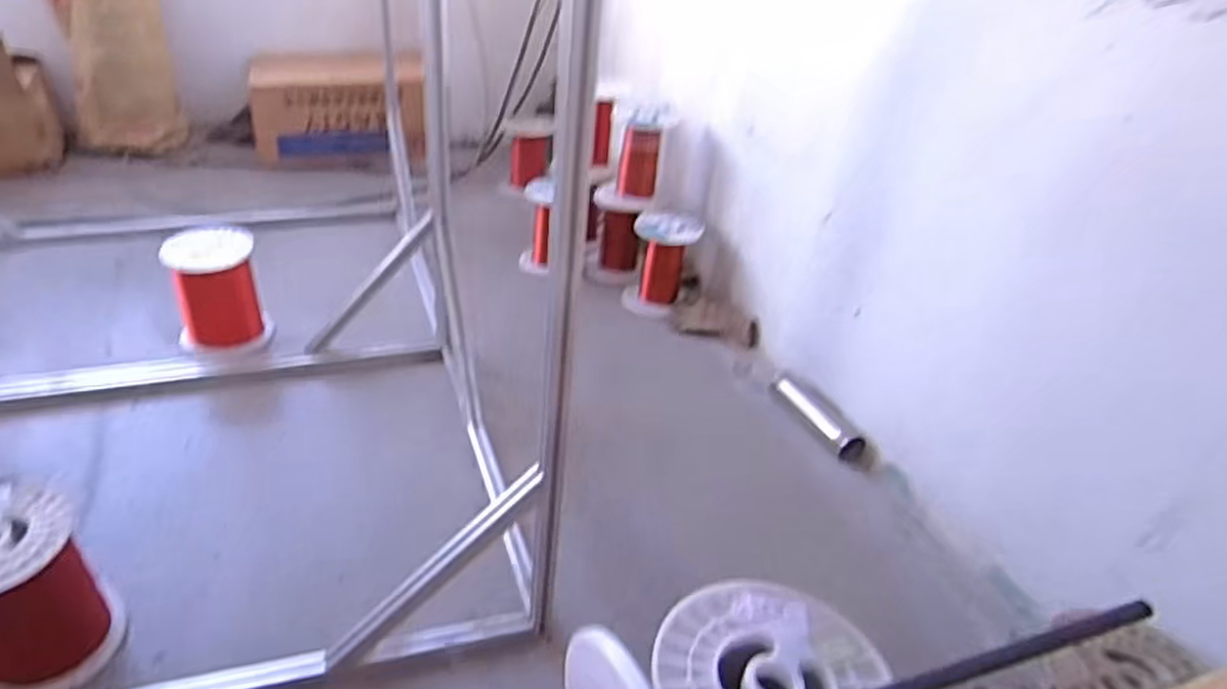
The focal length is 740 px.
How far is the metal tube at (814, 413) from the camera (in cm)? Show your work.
Edge pixels: (776, 374), (863, 460)
Physical span ≈ 26.0 cm
Span in pixels = √((863 - 776)² + (460 - 374)²) = 122 px
Distance = focal length · physical span / span in pixels = 740 · 26.0 / 122 = 157.7 cm
